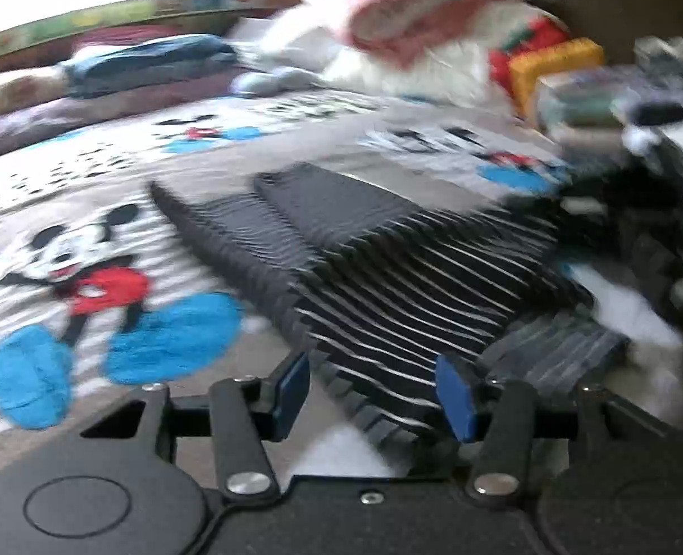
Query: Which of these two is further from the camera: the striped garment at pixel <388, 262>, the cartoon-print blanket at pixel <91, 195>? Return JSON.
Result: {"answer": "cartoon-print blanket"}
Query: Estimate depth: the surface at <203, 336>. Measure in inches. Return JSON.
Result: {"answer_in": 10.9}
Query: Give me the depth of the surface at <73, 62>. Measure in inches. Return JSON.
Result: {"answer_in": 39.7}
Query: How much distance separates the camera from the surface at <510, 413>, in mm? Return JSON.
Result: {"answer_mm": 81}
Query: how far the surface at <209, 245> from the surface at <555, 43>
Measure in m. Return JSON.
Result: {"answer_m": 0.779}
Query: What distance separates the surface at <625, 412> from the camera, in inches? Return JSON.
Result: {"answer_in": 2.9}
